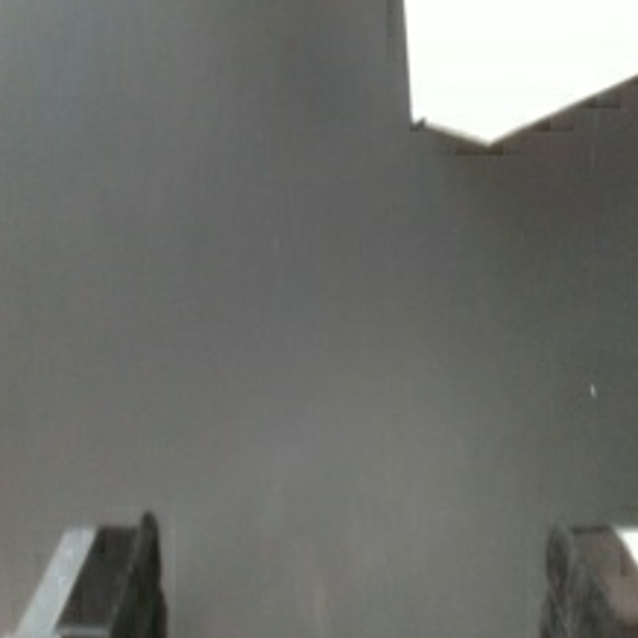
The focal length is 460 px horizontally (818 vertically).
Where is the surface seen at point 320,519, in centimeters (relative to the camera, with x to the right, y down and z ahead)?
(0.1, 3.9, 15.8)

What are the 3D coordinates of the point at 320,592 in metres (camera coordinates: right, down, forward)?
(0.001, 0.054, 0.163)

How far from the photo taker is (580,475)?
175 mm

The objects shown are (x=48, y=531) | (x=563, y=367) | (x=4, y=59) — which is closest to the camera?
(x=4, y=59)

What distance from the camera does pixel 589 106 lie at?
151mm

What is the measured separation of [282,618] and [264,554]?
1.6 centimetres

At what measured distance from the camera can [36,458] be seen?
5.44 inches

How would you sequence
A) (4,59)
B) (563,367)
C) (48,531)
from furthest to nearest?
(563,367) → (48,531) → (4,59)

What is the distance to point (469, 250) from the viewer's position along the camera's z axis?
0.499 ft

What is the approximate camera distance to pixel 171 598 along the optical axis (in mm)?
153

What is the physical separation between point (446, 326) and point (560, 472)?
0.059 meters

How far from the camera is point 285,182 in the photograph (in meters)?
0.138

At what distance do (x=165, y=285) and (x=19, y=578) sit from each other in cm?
6.9

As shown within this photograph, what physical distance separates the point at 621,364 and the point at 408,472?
3.27 inches

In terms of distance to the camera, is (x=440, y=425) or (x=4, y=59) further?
(x=440, y=425)

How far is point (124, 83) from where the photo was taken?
0.126 meters

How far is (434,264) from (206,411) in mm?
78

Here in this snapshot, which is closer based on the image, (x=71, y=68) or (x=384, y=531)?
(x=71, y=68)

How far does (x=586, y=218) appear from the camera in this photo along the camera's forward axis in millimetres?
158

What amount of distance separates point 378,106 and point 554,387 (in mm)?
87

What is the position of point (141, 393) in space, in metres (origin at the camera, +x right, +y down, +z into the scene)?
(-0.054, 0.013, 0.140)

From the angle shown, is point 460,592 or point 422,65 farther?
point 460,592

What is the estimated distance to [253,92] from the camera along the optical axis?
0.433ft
